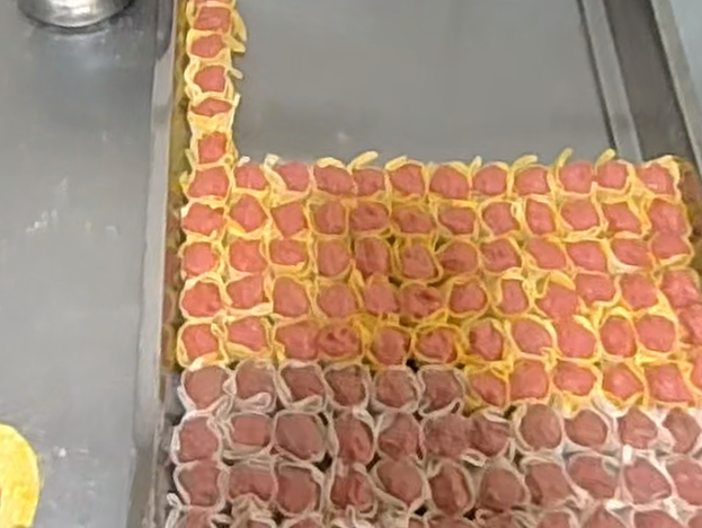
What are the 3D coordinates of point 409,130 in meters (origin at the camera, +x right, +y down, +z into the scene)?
(0.044, -0.105, 0.681)

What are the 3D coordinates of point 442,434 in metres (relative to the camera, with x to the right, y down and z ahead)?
(0.053, 0.101, 0.549)

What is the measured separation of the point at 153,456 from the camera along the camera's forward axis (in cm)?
51.5

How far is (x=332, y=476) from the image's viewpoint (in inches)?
21.07

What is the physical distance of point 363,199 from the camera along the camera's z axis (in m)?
0.606

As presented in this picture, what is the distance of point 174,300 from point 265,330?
6.3 centimetres

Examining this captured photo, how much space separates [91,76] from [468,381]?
0.371 m

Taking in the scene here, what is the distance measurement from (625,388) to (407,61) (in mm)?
307

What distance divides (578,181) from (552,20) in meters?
0.178

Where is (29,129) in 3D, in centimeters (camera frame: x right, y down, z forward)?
(-24.6, -10.3, 64.2)

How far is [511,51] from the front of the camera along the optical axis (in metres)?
0.722

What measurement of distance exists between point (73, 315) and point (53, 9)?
246mm

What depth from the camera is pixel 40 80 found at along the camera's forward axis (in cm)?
66.0

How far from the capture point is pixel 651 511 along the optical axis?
1.780 feet

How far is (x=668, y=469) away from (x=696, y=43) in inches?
19.03

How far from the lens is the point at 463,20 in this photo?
0.732 m

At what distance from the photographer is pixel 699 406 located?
0.567 metres

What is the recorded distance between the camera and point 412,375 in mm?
561
